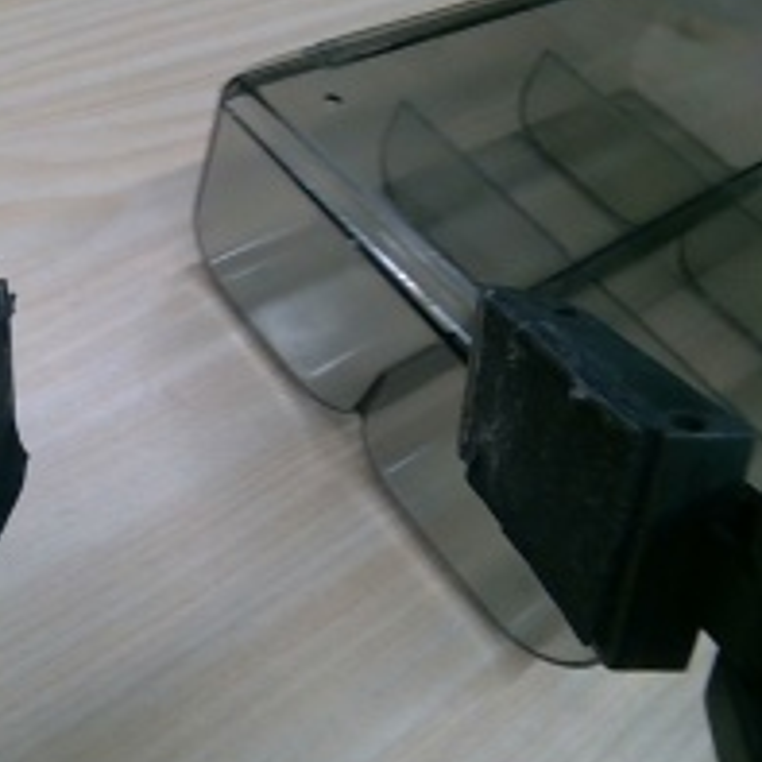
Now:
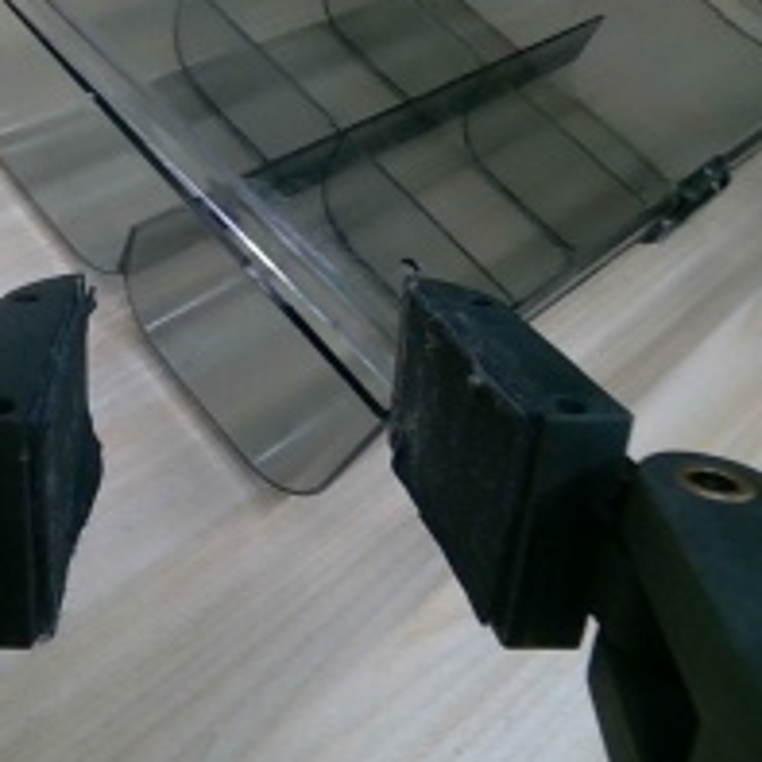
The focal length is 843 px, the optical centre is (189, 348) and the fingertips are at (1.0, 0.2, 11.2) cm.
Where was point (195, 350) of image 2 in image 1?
[427, 491]
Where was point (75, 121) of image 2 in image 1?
[301, 241]
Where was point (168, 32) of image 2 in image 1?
[377, 145]
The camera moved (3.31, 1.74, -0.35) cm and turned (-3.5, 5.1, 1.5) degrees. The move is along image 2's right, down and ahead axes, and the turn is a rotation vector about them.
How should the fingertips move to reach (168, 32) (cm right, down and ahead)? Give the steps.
Same point in image 1: (377, 145)
Lens distortion: small
With the camera's turn undone = (377, 145) rotated by (3.5, -5.1, -1.5) degrees = (296, 89)
Shift in x = 296 − 168 = 128 px
Pixels from centre = 296 − 189 = 107 px
Depth = (focal length × move right − pixels from centre × move ahead) / shift = (843 × 3.31 − 107 × (-0.35)) / 128 = (2790.33 − (-37.45)) / 128 = 2827.78 / 128 = 22.1 cm
Right of the camera = (x − centre x) × depth / focal length = (168 − 189) × 22.1 / 843 = -0.6 cm
Down from the camera = (y − centre y) × depth / focal length = (32 − 348) × 22.1 / 843 = -8.3 cm
Offset = (right, down, depth) − fingertips = (-0.6, -8.3, 22.1) − (1.0, 0.2, 11.2) = (-1.6, -8.5, 10.9) cm
Is that point where the fingertips would close? no
